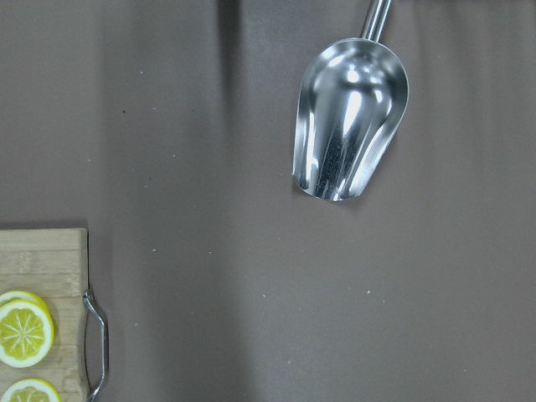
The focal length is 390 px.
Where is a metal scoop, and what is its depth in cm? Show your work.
Pixel: (353, 102)
Edge pixels: (302, 88), (404, 109)
Size in the image = sqrt((404 - 302)^2 + (109 - 88)^2) = 104 px
Real size ≈ 9.5 cm
Depth = focal length * real size / size in the image = 390 * 9.5 / 104 = 35.6 cm
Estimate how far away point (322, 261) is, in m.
0.38
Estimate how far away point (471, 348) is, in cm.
37.9
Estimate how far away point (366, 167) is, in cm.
36.5
